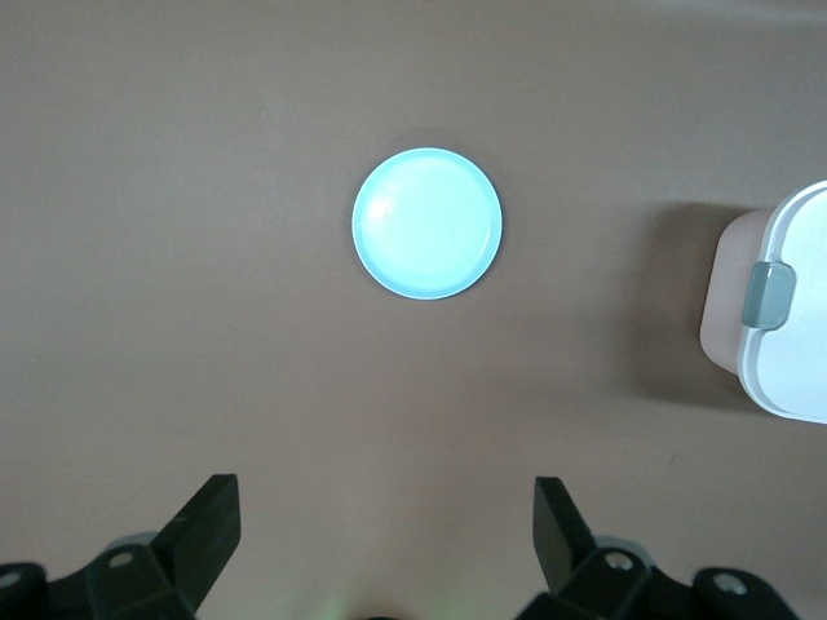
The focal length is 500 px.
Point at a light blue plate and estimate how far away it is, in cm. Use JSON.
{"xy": [427, 224], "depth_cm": 63.4}
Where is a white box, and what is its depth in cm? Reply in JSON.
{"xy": [795, 363], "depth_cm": 49.0}
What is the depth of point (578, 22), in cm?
59.9
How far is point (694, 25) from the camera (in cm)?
59.4
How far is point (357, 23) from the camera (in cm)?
60.9
